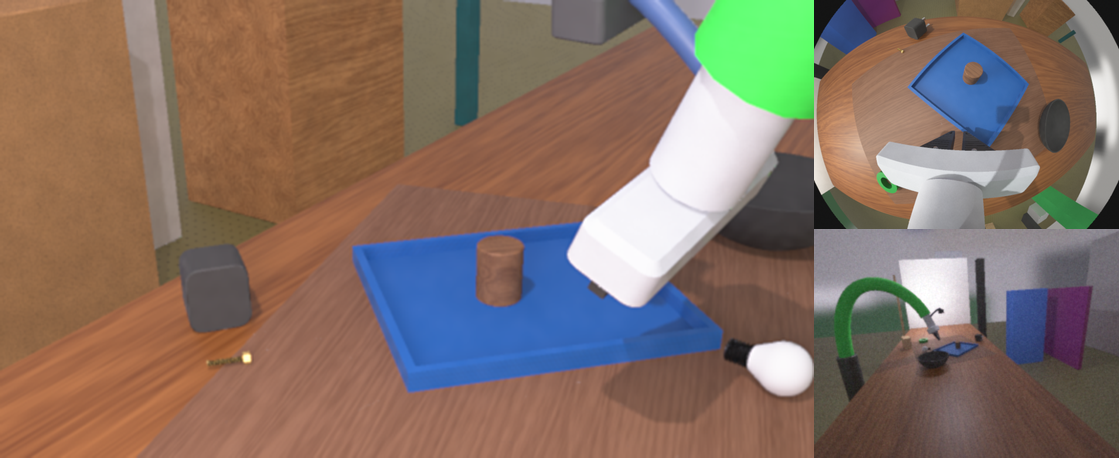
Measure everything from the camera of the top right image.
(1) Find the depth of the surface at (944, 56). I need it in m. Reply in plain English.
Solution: The surface at (944, 56) has a depth from the camera of 0.184 meters.
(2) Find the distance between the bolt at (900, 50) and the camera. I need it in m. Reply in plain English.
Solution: The estimated depth of the bolt at (900, 50) from the camera is 0.169 meters.
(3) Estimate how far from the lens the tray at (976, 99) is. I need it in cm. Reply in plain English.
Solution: The tray at (976, 99) has a depth from the camera of 19.0 centimeters.
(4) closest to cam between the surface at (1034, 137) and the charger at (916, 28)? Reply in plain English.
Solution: Depth-wise, of the surface at (1034, 137) and the charger at (916, 28), the nearer is the charger at (916, 28).
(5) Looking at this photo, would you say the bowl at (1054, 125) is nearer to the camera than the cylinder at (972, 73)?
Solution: No
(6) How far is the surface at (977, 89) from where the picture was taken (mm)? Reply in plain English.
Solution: Relative to the camera, the surface at (977, 89) sits at a depth of 190 millimeters.
